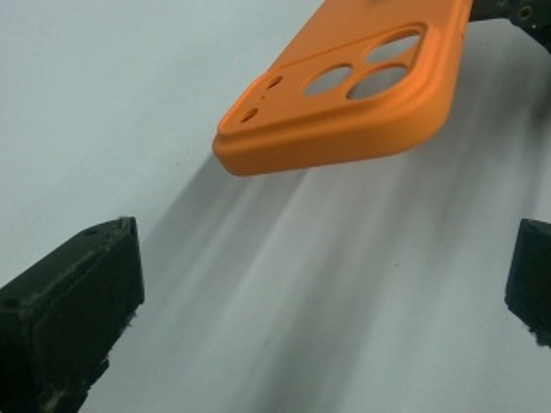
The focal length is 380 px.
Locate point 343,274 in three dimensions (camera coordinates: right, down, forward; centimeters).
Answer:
(3.3, 3.3, 18.0)

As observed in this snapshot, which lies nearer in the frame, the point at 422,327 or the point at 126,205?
the point at 422,327

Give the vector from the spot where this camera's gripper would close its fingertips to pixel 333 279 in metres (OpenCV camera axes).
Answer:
(0.013, 0.028, 0.065)

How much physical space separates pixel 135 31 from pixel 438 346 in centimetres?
26.1

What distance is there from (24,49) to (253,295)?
0.217 meters

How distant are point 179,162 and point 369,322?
0.128 m

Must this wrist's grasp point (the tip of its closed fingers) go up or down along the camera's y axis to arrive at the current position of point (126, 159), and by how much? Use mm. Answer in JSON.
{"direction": "up", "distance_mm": 33}

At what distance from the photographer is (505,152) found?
21.4cm

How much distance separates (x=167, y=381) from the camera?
15.8 centimetres

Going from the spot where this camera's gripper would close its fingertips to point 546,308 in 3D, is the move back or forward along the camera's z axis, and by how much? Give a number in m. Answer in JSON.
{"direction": "back", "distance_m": 0.038}

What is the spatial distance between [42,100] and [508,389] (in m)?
0.286

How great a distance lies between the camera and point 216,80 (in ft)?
0.769

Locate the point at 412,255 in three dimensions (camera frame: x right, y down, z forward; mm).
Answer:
(69, 25, 184)

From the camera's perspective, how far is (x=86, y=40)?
9.77 inches

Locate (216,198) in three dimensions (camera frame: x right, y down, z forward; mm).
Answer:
(-31, -4, 197)

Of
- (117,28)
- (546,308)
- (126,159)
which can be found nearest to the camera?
(546,308)

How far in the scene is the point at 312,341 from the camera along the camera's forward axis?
16.5 centimetres

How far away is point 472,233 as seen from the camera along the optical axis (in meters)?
0.190

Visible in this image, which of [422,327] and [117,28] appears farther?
[117,28]

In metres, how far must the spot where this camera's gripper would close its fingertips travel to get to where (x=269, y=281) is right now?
0.073

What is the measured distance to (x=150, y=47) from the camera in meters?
0.246

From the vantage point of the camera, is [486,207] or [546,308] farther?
[486,207]

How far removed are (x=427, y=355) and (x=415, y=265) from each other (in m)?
0.042

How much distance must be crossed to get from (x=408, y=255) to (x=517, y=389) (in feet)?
0.239

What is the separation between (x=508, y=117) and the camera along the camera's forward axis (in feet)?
0.741

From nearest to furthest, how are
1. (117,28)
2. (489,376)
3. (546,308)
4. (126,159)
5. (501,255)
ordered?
(546,308)
(489,376)
(501,255)
(126,159)
(117,28)

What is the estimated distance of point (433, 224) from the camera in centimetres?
19.2
